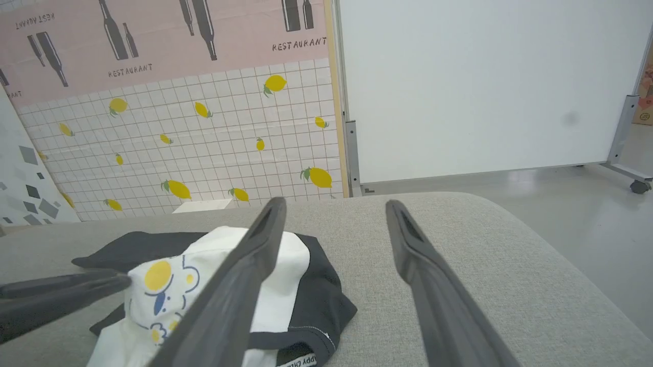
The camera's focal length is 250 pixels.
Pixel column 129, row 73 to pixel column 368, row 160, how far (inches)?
35.9
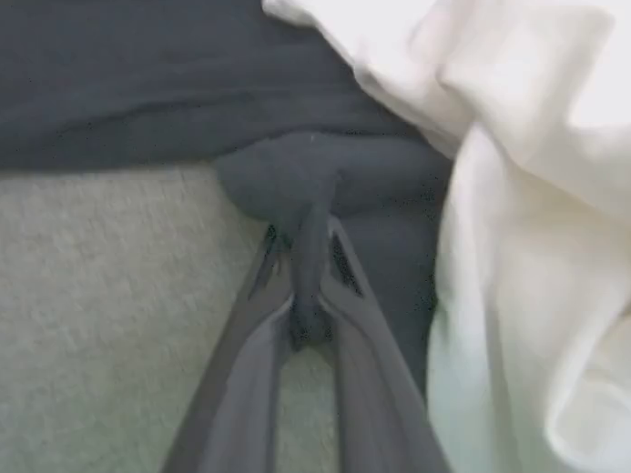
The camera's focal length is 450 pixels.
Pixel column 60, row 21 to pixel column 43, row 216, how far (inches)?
3.4
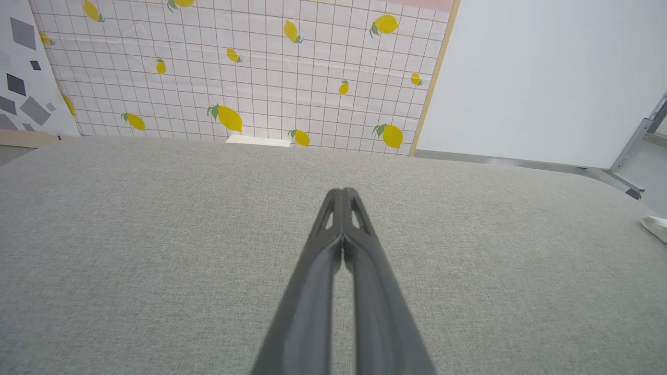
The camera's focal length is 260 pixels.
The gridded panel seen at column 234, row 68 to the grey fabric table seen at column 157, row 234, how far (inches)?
27.2
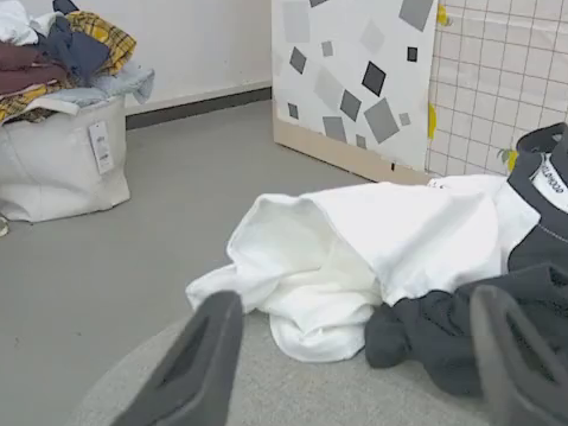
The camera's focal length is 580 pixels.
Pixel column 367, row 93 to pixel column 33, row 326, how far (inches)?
33.7
